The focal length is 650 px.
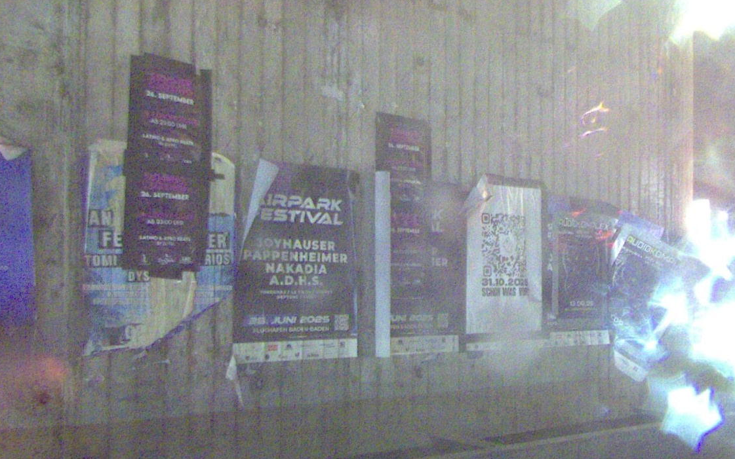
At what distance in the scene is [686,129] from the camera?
4505 millimetres

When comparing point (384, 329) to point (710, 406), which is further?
point (710, 406)

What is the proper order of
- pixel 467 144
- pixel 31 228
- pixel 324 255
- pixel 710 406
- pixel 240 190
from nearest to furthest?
pixel 31 228, pixel 240 190, pixel 324 255, pixel 467 144, pixel 710 406

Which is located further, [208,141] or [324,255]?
[324,255]

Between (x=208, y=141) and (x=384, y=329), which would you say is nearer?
(x=208, y=141)

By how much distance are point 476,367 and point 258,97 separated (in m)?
1.70

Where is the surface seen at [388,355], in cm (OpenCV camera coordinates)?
(10, 59, 309)

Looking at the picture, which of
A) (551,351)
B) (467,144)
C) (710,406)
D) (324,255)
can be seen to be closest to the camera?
(324,255)

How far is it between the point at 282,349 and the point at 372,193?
0.82 m

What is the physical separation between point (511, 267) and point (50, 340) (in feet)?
7.50

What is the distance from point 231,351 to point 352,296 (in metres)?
0.64

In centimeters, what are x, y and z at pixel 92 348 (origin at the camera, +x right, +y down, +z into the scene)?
(-103, 43, 239)

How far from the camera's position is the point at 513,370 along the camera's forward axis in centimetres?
348

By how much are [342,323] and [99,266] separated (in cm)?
106

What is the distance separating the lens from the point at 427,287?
322 cm

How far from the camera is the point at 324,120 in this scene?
2.99 metres

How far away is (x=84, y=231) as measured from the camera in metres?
2.43

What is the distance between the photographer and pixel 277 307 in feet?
9.06

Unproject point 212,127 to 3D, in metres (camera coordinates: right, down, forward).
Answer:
(-0.64, -0.40, 2.71)

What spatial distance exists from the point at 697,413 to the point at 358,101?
5567 millimetres

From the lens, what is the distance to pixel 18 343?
2.29 meters

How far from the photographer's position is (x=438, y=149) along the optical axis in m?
3.31

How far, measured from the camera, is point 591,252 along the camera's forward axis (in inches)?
154
